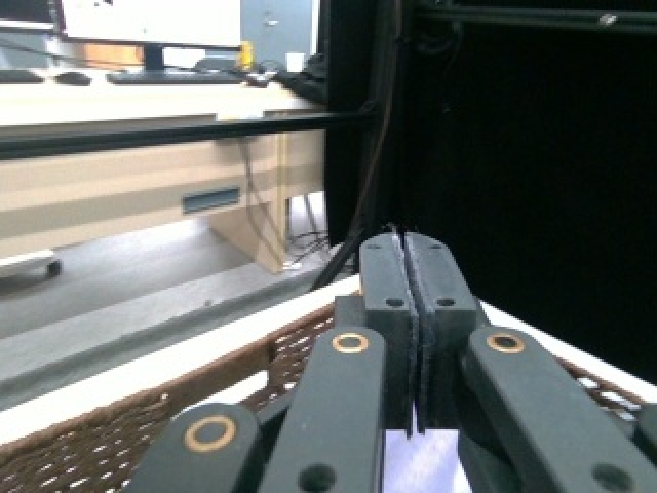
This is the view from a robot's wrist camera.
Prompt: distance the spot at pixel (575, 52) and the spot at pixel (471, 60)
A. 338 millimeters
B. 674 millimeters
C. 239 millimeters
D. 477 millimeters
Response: A

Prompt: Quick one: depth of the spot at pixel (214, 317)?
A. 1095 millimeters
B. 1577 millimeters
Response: B

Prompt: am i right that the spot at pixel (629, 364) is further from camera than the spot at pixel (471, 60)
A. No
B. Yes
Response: A

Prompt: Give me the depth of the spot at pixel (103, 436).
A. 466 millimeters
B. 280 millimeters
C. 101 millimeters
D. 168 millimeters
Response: B

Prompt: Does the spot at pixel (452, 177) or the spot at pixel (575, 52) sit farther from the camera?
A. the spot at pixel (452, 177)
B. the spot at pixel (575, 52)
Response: A

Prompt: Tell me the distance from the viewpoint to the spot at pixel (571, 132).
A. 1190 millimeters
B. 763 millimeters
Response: A

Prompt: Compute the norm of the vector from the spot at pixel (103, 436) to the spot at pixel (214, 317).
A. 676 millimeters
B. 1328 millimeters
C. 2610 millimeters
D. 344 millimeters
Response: B

